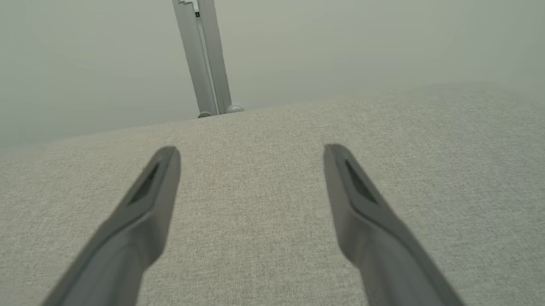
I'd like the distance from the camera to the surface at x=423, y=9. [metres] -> 0.701 m
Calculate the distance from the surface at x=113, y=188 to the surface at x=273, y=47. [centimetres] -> 48.1 cm
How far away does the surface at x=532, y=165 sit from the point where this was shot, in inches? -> 13.1 in
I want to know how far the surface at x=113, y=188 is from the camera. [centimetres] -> 34.4 cm
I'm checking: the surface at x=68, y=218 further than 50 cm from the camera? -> nope
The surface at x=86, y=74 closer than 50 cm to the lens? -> nope
